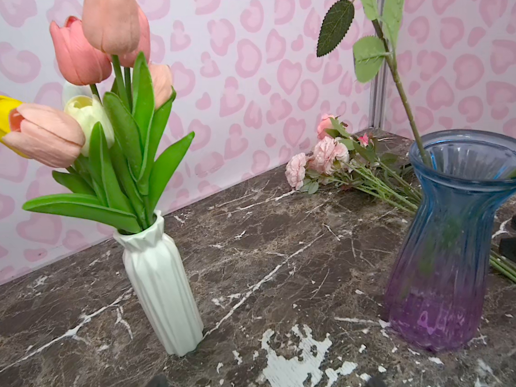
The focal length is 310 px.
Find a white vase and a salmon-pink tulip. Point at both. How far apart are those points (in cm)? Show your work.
White vase: pixel (153, 263), depth ≈ 32.0 cm
Salmon-pink tulip: pixel (110, 18), depth ≈ 18.4 cm
Difference across the image ≈ 15.8 cm
Depth difference = 32.0 - 18.4 = 13.6 cm
Distance = √(difference across the image² + depth difference²) = √(15.8² + 13.6²) = 20.8 cm
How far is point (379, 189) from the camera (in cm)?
60.5
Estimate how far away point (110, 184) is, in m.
0.255
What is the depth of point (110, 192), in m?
0.259
